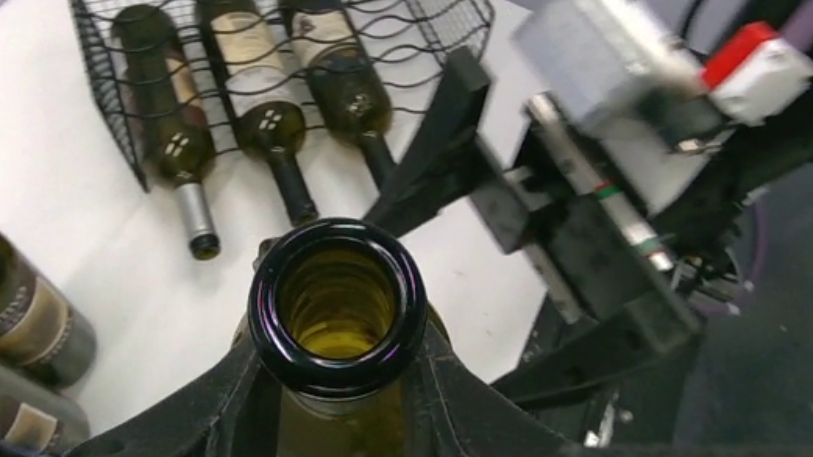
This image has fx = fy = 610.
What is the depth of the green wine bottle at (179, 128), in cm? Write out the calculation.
Physical size ≈ 6.4 cm
Edges: (141, 141), (207, 120)
Size in the image = √((207 - 141)² + (141 - 120)²) = 69 px
Depth = focal length × physical size / size in the image = 610 × 6.4 / 69 = 56.6 cm
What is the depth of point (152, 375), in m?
0.547
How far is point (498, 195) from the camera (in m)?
0.277
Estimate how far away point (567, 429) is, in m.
0.564
